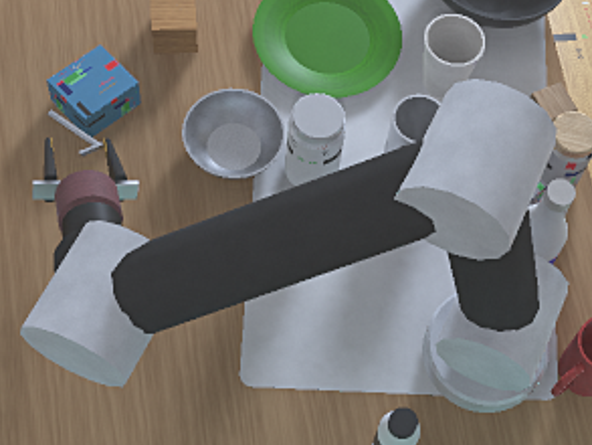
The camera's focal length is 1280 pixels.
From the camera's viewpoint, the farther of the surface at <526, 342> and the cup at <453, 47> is the cup at <453, 47>.
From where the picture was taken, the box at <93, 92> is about 1.51m away.
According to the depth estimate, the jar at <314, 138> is 1.41m from the camera.
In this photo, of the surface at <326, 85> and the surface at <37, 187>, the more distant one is the surface at <326, 85>.
